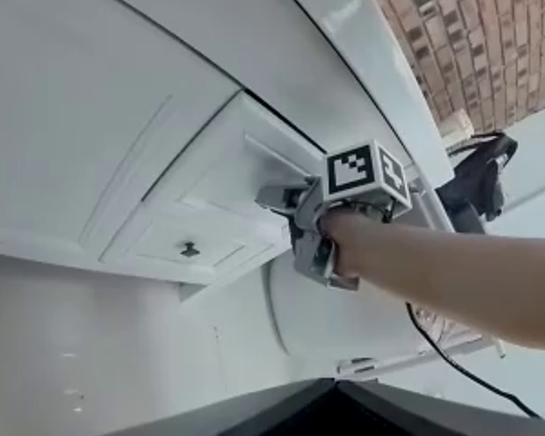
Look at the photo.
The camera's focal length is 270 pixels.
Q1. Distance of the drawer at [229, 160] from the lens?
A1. Roughly 14.5 inches.

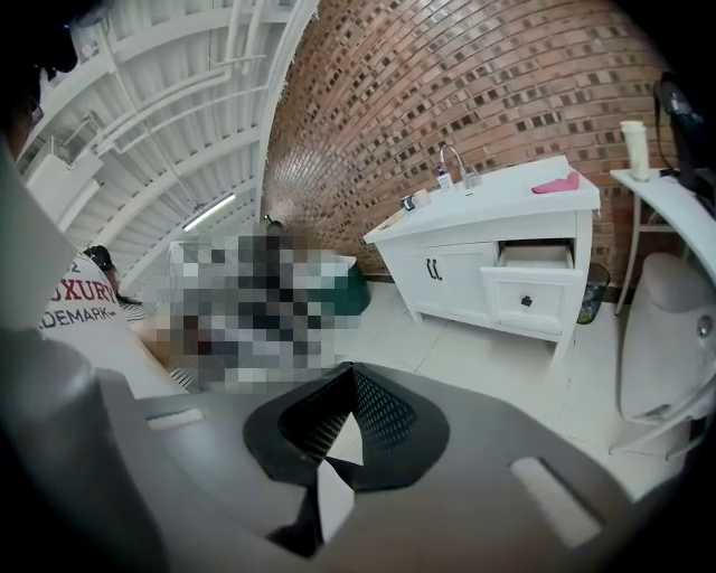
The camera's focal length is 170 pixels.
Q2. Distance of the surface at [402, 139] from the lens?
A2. Roughly 44.1 inches.

